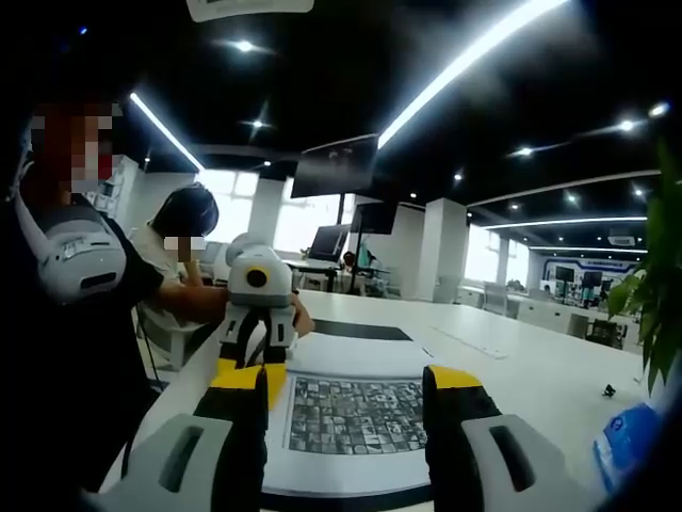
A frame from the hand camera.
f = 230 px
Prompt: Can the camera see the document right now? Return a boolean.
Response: true

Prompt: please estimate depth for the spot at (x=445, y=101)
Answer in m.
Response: 2.01

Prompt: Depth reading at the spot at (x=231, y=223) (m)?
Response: 4.52

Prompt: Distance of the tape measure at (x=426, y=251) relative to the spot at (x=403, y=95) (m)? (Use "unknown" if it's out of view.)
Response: unknown

